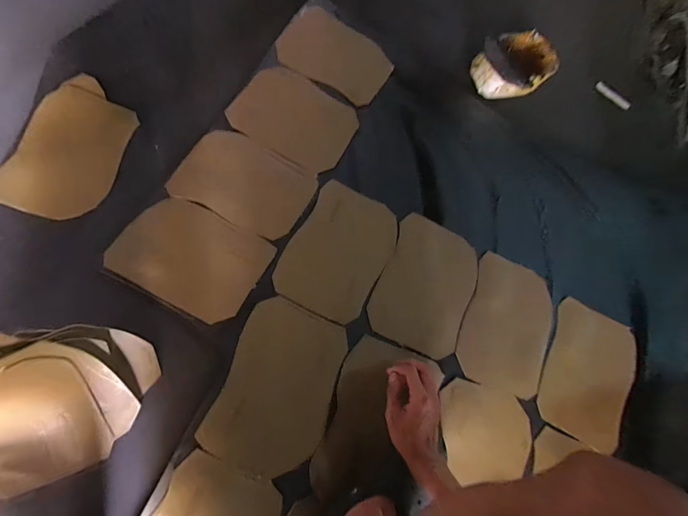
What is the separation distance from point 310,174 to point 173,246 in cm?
28.0

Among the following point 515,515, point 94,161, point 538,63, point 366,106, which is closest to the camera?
point 515,515

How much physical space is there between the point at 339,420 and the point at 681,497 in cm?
42.3

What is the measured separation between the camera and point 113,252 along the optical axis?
56.8 cm

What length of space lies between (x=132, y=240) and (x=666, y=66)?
5.467 feet

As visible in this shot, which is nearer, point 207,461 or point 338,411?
point 207,461

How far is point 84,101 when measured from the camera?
630 mm

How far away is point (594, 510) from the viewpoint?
0.247 m

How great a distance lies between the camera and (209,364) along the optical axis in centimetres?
53.2

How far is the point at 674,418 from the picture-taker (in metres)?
0.591

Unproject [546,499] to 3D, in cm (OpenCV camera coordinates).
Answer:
(15.3, 18.3, 27.2)

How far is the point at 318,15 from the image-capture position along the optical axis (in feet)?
2.453

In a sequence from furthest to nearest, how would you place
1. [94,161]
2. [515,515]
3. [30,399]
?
1. [94,161]
2. [30,399]
3. [515,515]

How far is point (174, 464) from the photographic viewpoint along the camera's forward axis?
1.593 feet

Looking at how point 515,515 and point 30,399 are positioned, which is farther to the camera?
point 30,399

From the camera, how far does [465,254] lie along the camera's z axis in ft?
2.125

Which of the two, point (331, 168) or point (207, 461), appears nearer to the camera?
point (207, 461)

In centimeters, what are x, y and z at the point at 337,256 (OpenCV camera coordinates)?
(-1.2, -0.3, 63.2)

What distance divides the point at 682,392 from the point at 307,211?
2.174 feet

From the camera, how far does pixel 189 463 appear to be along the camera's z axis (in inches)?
19.25

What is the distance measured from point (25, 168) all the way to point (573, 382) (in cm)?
114.1

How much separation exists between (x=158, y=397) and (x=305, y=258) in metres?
0.310

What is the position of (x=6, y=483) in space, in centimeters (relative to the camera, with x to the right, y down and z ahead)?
(-44.0, 29.4, 45.6)
